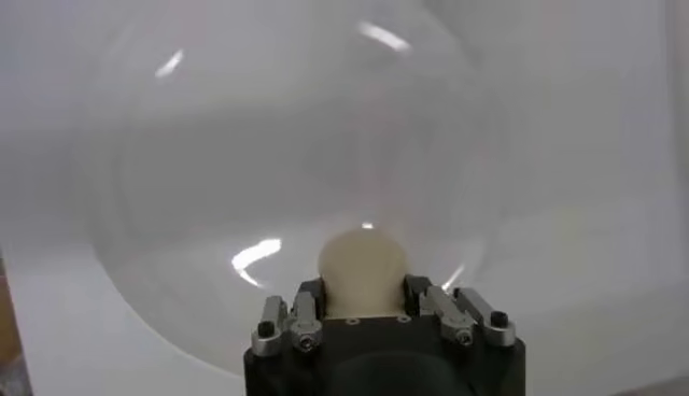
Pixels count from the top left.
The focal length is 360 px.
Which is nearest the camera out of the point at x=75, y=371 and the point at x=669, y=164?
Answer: point at x=75, y=371
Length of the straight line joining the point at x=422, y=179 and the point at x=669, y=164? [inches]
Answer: 9.9
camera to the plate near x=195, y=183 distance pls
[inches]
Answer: 10.6
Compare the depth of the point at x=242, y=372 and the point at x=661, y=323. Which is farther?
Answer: point at x=661, y=323
